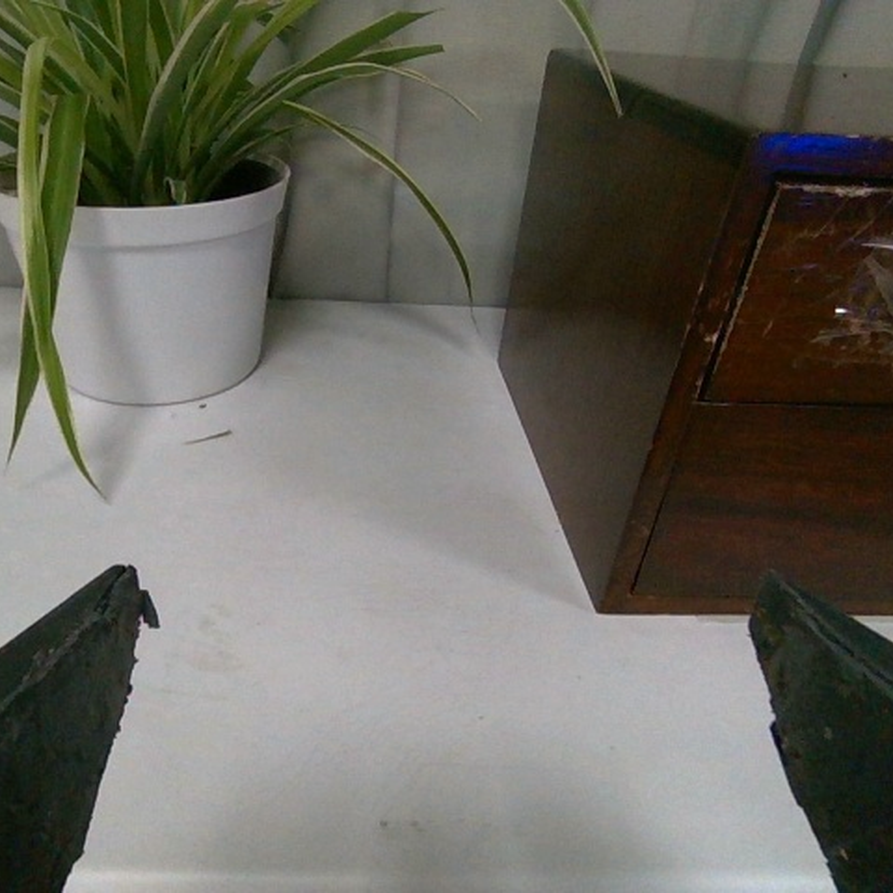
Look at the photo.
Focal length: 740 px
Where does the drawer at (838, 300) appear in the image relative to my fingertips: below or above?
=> Above.
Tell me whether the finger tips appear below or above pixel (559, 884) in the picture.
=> Above.
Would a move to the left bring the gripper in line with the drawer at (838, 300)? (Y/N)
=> N.
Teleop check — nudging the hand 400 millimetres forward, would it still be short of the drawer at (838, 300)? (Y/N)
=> N.
